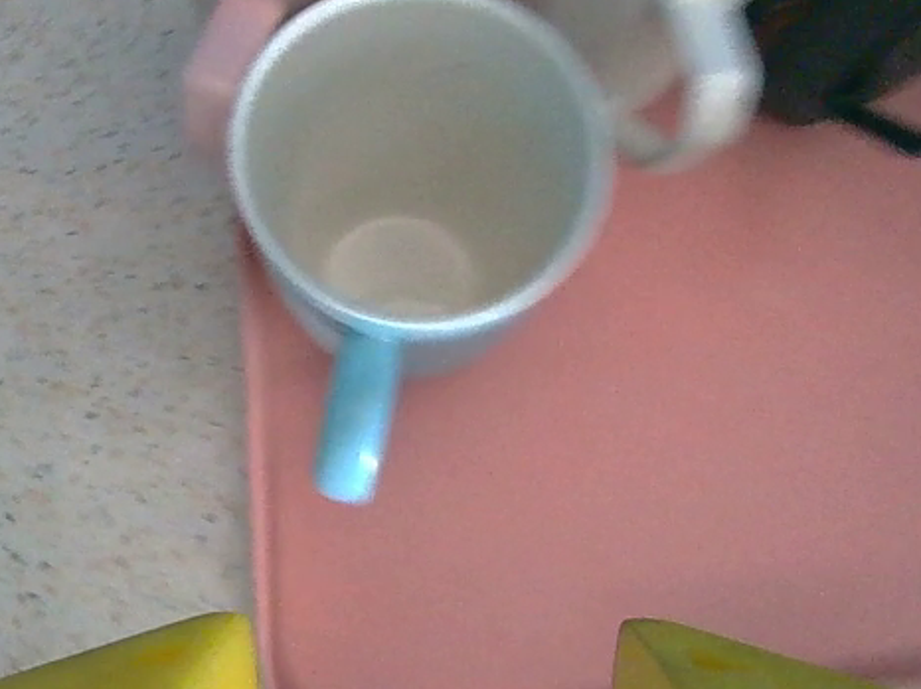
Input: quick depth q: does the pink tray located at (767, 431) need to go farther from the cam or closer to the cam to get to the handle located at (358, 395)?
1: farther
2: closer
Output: 2
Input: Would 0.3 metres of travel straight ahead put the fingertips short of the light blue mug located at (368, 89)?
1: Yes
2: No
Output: 2
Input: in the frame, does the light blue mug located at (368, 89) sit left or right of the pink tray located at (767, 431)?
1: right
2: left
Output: 2
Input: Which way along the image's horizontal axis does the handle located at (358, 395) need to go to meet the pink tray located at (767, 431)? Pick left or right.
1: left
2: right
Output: 2
